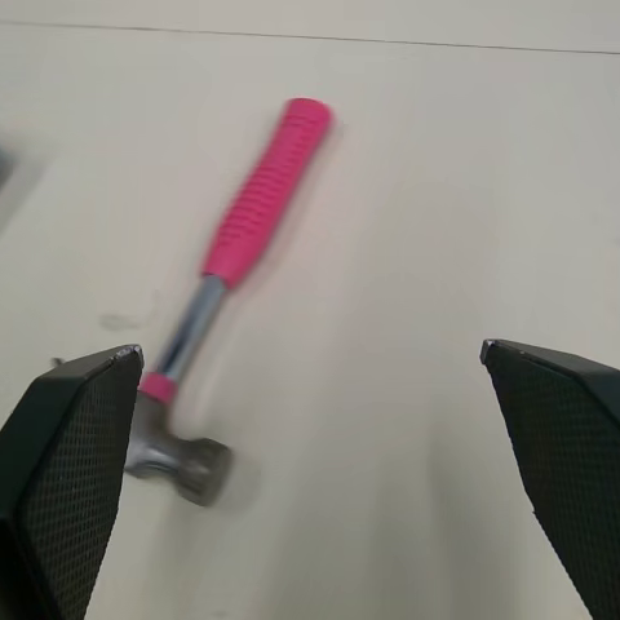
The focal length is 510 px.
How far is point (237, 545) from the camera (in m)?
0.151
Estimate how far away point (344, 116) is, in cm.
23.9
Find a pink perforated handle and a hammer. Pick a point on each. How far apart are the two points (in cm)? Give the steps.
Pink perforated handle: pixel (251, 220), depth ≈ 20.3 cm
Hammer: pixel (196, 464), depth ≈ 15.8 cm
Gap across the image ≈ 8.5 cm
Depth gap = 20.3 − 15.8 = 4.5 cm
Straight-line distance = √(gap across the image² + depth gap²) = √(8.5² + 4.5²) = 9.6 cm
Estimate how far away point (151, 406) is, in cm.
16.9
